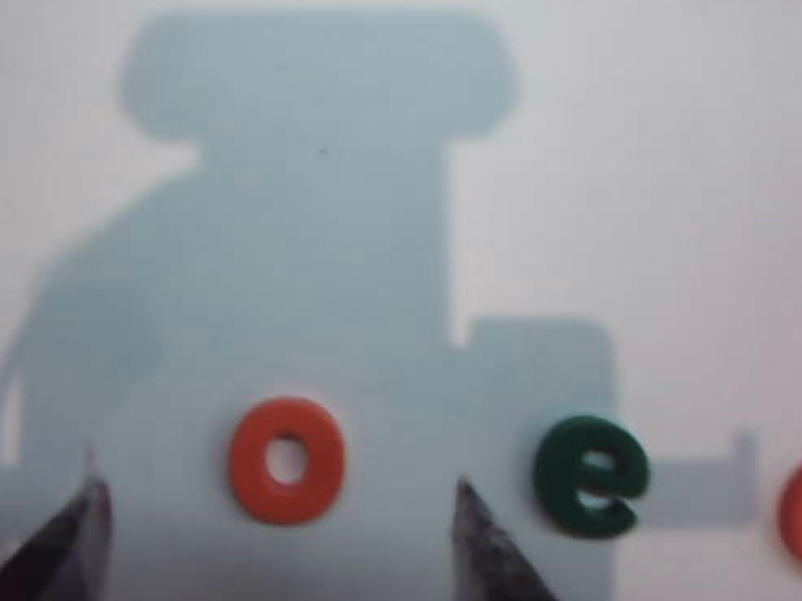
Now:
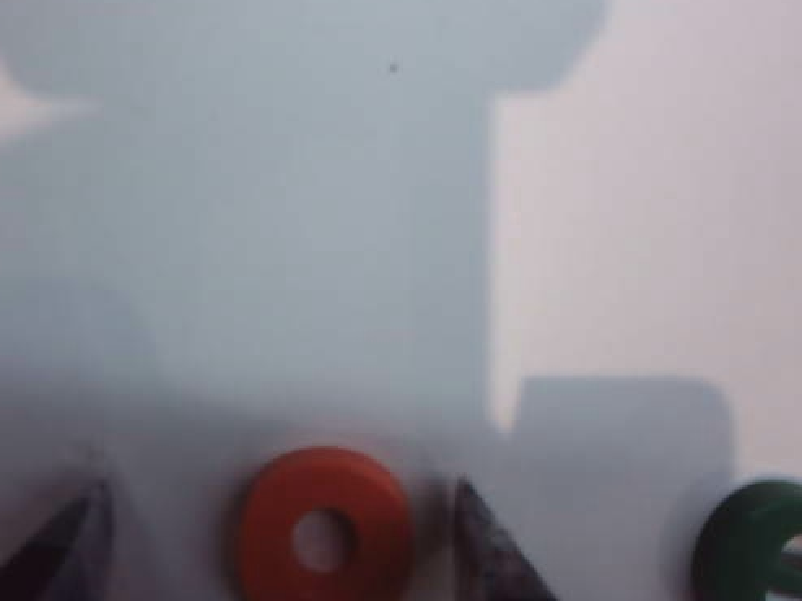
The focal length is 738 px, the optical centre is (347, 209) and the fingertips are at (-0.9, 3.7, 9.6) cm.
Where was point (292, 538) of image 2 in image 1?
[266, 453]
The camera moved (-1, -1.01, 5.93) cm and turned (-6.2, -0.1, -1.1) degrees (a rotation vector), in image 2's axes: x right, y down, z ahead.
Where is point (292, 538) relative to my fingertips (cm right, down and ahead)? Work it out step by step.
Match in image 1: (266, 453)
Lens distortion: small
Without the rotation = (266, 453) rotated by (6.2, 0.1, 1.1) degrees = (266, 366)
Parallax in y = 366 - 538 = -172 px
Pixels from centre = 366 - 209 = 157 px
Depth = (focal length * move down - pixels from centre * move ahead) / parallax = (738 * (-1.01) - 157 * 5.93) / (-172) = (-745.38 - 931.01) / (-172) = -1676.39 / (-172) = 9.7 cm
Right of the camera = (x - centre x) * depth / focal length = (292 - 347) * 9.7 / 738 = -0.7 cm
Down from the camera = (y - centre y) * depth / focal length = (538 - 209) * 9.7 / 738 = 4.3 cm
From the fingertips = (right, down, depth) - fingertips = (-0.7, 4.3, 9.7) - (-0.9, 3.7, 9.6) = (0.2, 0.6, 0.1) cm
Between the fingers? yes
